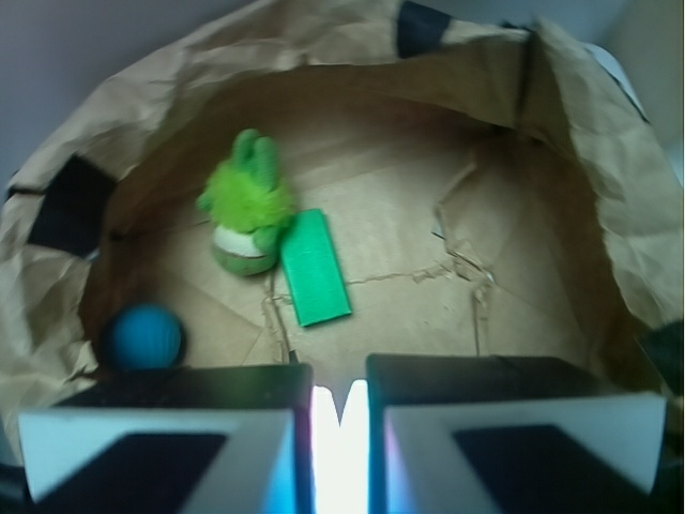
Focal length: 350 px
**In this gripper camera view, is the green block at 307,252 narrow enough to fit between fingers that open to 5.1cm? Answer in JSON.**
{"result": true}

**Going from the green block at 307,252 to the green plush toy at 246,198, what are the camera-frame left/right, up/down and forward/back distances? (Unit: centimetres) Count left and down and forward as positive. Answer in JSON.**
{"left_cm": 3, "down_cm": -2, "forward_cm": -3}

